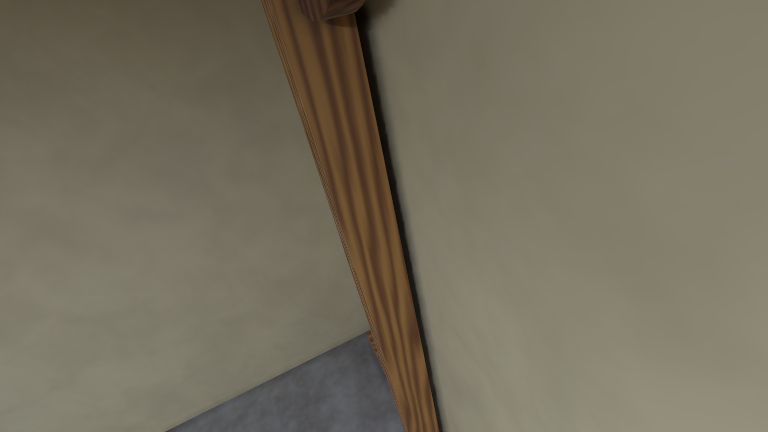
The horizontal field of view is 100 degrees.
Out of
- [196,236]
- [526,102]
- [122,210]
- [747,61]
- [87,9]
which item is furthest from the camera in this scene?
[196,236]

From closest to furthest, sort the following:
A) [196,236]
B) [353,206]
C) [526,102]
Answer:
[526,102] → [353,206] → [196,236]

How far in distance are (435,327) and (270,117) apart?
1.272 meters

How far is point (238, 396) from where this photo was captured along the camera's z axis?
2.401 m

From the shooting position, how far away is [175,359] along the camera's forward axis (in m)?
2.054

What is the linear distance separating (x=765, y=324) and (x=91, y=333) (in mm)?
2477

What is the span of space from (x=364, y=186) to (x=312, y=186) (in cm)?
115.1

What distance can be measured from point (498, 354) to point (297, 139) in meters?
1.450

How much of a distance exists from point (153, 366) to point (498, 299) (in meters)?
2.299

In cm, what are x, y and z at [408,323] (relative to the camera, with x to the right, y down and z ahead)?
(8.5, 37.2, 112.9)

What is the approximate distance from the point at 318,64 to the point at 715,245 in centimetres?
63.8

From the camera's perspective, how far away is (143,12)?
1.282m

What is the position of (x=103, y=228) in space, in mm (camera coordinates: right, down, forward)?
(-1347, 60, 1565)

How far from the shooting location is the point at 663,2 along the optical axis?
220 millimetres

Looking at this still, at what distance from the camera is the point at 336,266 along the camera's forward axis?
2.235 meters

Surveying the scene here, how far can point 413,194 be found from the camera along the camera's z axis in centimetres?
79.3

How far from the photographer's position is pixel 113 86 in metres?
1.346

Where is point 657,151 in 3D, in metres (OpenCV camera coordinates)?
(0.217, -0.051, 0.258)

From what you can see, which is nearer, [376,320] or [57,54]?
[376,320]

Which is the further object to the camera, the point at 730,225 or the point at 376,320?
the point at 376,320

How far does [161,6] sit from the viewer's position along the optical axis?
1.295 metres

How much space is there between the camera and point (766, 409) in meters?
0.256

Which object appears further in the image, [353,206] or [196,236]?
[196,236]
